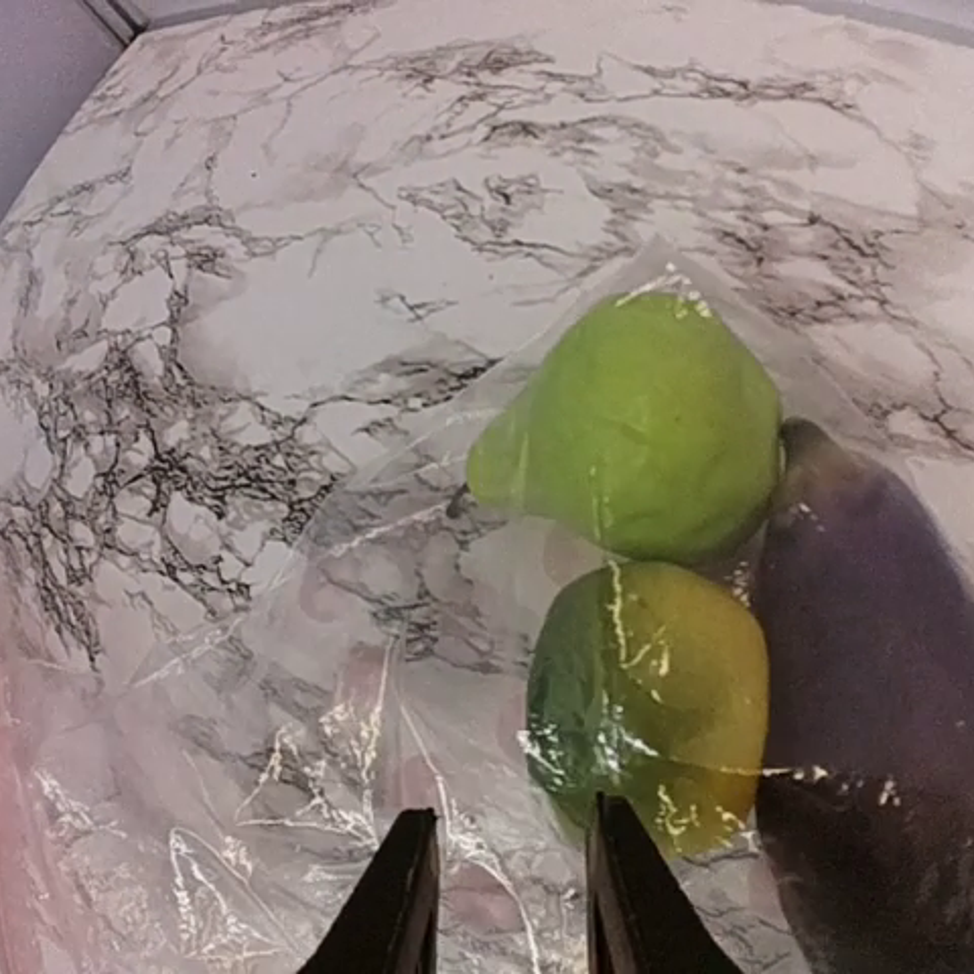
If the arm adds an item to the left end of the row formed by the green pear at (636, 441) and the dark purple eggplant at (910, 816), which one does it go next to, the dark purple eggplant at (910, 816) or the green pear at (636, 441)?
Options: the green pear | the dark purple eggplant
the green pear
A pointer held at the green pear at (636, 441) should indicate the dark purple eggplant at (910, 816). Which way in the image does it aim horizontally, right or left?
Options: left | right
right
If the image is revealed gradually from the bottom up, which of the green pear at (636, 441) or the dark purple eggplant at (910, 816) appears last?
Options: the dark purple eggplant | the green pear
the green pear
